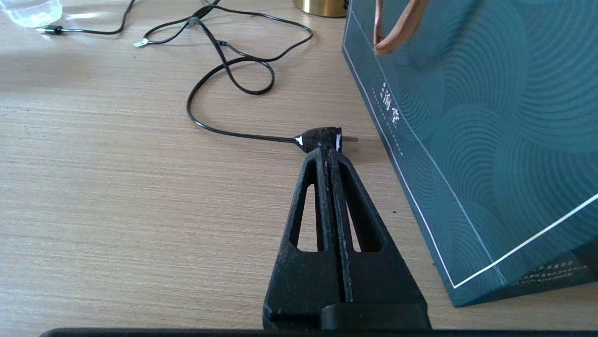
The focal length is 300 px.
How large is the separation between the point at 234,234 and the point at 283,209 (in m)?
0.044

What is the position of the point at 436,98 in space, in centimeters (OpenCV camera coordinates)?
(8.8, -4.7, 19.7)

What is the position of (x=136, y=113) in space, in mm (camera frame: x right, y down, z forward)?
(-172, -60, 314)

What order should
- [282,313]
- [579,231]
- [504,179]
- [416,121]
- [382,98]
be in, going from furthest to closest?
[382,98] → [416,121] → [504,179] → [579,231] → [282,313]

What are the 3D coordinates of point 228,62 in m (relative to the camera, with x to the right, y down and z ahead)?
(-0.086, -0.127, 0.358)

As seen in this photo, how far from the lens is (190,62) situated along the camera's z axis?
1.207 ft

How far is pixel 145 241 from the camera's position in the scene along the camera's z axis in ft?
0.763

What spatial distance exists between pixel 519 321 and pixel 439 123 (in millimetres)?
148

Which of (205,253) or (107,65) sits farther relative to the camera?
(107,65)

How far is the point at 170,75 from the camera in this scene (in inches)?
13.87

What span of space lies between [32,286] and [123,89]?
21.2cm

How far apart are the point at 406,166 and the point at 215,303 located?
0.590 ft

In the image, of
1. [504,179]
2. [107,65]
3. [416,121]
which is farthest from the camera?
[107,65]

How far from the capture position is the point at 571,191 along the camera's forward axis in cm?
11.8

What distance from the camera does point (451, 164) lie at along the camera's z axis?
7.54 inches

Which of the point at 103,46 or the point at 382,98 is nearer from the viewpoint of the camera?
the point at 382,98

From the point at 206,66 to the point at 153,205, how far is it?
0.191m

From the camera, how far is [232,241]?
23.5cm

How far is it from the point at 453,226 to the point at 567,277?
76 millimetres

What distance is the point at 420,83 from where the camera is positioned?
211 millimetres

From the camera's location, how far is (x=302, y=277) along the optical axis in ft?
0.240

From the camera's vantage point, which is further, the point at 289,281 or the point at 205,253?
the point at 205,253

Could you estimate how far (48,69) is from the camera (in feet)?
1.165
